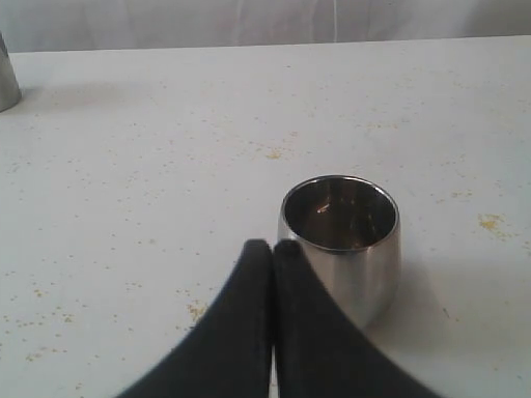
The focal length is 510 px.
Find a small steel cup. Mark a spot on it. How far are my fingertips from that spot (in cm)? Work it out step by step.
Where the fingertips would meet: at (272, 277), depth ≈ 12.0 cm
Small steel cup: at (343, 220), depth ≈ 32.9 cm
Ahead = object depth − fingertip depth = 32.9 − 12.0 = 20.9 cm
Right of the fingertips ≈ 4.9 cm
Down from the fingertips ≈ 1.9 cm
Total distance = √(ahead² + right² + down²) = √(20.9² + 4.9² + 1.9²) = 21.6 cm
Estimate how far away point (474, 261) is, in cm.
35.0
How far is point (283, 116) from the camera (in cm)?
53.9
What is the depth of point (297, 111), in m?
0.547
